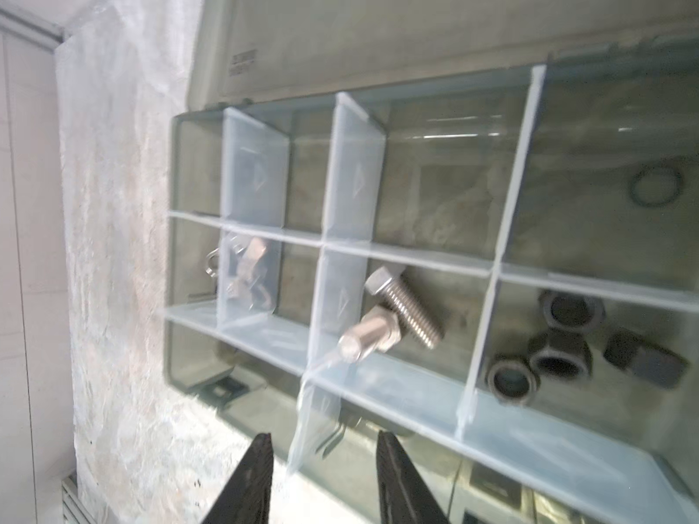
If a tool sweeps the black hex nut at (639, 357) leftward in the camera image, does the black hex nut at (639, 357) get closer to the silver bolt at (383, 284)?
(a) yes
(b) no
(a)
If the black hex nut at (639, 357) drifted to the right in the image and the silver bolt at (383, 284) didn't move, would the two get closer horizontally?
(a) no
(b) yes
(a)
